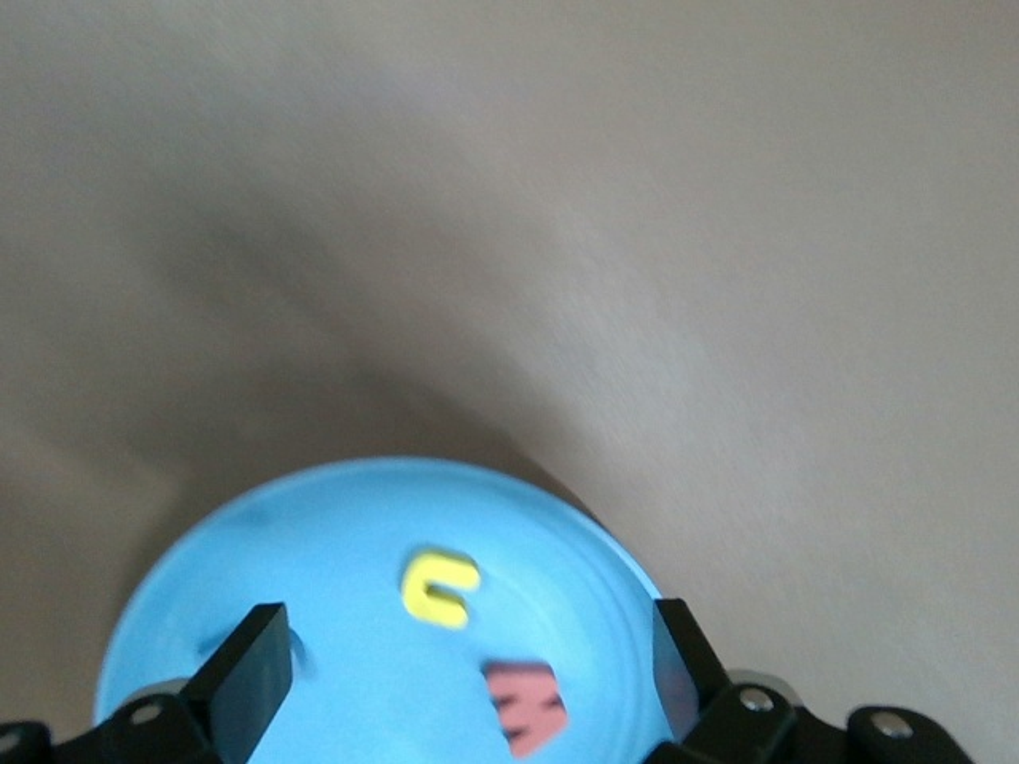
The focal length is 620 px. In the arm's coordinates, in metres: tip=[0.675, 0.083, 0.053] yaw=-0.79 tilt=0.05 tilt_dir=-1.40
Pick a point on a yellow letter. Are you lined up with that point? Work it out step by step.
Yellow letter: pixel (417, 588)
Spot straight below the gripper: (474, 538)
Gap right in the image ~ -0.019 m
Gap up in the image ~ -0.016 m
Image right, in the arm's axes = (cos(yaw), sin(yaw)) = (cos(-0.79), sin(-0.79)) = (0.704, -0.710)
Image up, in the arm's axes = (-sin(yaw), cos(yaw)) = (0.710, 0.704)
Move = gap right * image right + gap up * image up = -0.019 * (0.704, -0.710) + (-0.016) * (0.710, 0.704) = (-0.025, 0.002) m
New position = tip + move = (0.675, 0.083) + (-0.025, 0.002) = (0.650, 0.085) m
Length of the move = sqrt((-0.025)**2 + 0.002**2) = 0.025 m
Lined up (within 0.02 m)? 0.025 >= 0.02, so no
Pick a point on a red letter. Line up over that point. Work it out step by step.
Red letter: pixel (526, 704)
Spot straight below the gripper: (474, 538)
Gap right in the image ~ 0.018 m
Gap up in the image ~ -0.064 m
Image right, in the arm's axes = (cos(yaw), sin(yaw)) = (cos(-0.79), sin(-0.79)) = (0.704, -0.710)
Image up, in the arm's axes = (-sin(yaw), cos(yaw)) = (0.710, 0.704)
Move = gap right * image right + gap up * image up = 0.018 * (0.704, -0.710) + (-0.064) * (0.710, 0.704) = (-0.033, -0.058) m
New position = tip + move = (0.675, 0.083) + (-0.033, -0.058) = (0.642, 0.025) m
Length of the move = sqrt((-0.033)**2 + (-0.058)**2) = 0.067 m
Lined up to begin with (within 0.02 m)? 0.067 >= 0.02, so no
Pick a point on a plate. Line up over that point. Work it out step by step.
Plate: pixel (241, 557)
Spot straight below the gripper: (474, 538)
Gap right in the image ~ -0.076 m
Gap up in the image ~ -0.001 m
Image right, in the arm's axes = (cos(yaw), sin(yaw)) = (cos(-0.79), sin(-0.79)) = (0.704, -0.710)
Image up, in the arm's axes = (-sin(yaw), cos(yaw)) = (0.710, 0.704)
Move = gap right * image right + gap up * image up = -0.076 * (0.704, -0.710) + (-0.001) * (0.710, 0.704) = (-0.054, 0.053) m
New position = tip + move = (0.675, 0.083) + (-0.054, 0.053) = (0.621, 0.136) m
Length of the move = sqrt((-0.054)**2 + 0.053**2) = 0.076 m
Lined up to begin with (within 0.02 m)? 0.076 >= 0.02, so no
